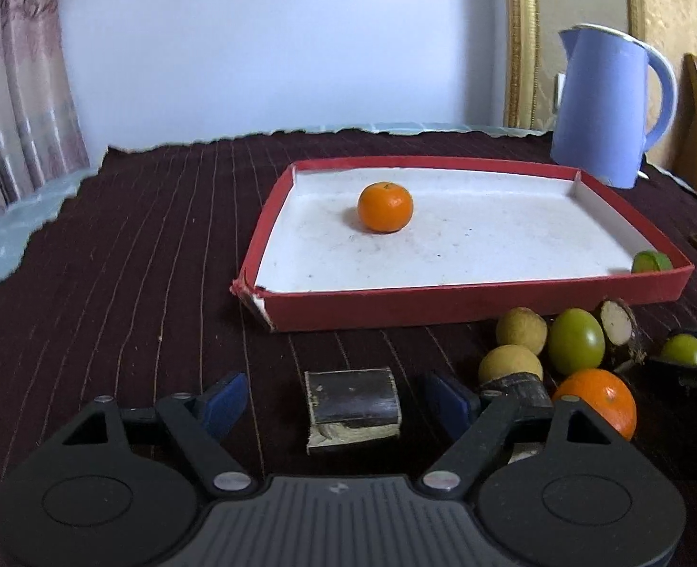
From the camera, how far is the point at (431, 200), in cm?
31.1 cm
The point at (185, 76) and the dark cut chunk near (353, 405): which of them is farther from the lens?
the point at (185, 76)
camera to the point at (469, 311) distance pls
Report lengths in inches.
7.0 in
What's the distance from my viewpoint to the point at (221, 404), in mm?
106 mm
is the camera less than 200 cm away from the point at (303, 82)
yep
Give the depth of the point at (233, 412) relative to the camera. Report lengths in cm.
11.5 cm
